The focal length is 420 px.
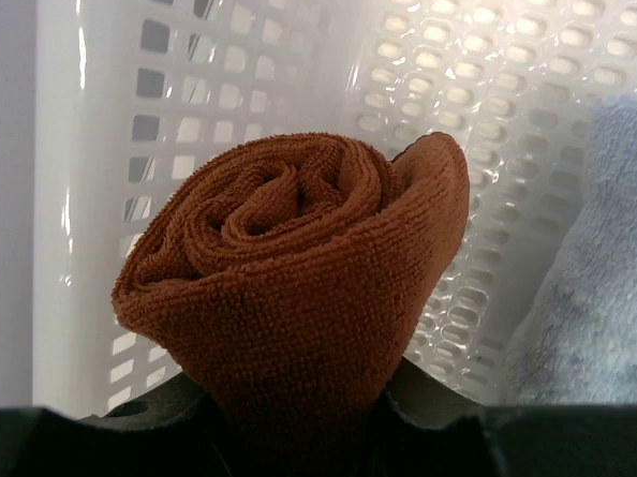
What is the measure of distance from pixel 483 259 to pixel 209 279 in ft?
0.44

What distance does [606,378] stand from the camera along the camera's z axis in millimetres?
104

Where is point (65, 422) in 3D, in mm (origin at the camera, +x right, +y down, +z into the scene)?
(-22, 16, 36)

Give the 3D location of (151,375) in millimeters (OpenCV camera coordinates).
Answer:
(-63, 52, 159)

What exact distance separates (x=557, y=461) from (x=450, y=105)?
5.94 inches

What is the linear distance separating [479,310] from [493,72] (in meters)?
0.10

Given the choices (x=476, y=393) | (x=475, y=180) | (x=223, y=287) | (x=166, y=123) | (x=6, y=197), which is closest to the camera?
(x=223, y=287)

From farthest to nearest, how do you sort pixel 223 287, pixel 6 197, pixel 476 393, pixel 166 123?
pixel 6 197 → pixel 476 393 → pixel 166 123 → pixel 223 287

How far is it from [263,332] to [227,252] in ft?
0.05

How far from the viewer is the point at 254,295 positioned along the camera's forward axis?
0.218 ft

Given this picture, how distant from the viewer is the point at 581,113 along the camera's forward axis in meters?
0.15

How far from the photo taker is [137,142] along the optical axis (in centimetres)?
10.9

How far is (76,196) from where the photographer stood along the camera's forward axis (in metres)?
0.10

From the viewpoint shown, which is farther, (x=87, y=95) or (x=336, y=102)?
(x=336, y=102)

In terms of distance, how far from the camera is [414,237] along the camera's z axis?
2.93 inches

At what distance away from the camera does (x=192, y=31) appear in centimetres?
11.3

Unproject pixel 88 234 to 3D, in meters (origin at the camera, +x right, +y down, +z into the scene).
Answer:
(-0.058, -0.001, 0.107)

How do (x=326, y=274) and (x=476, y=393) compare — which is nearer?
(x=326, y=274)

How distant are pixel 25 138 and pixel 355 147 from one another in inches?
8.18

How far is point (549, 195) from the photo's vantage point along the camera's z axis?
158 mm

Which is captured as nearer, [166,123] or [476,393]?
[166,123]

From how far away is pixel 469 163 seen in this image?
0.539 ft
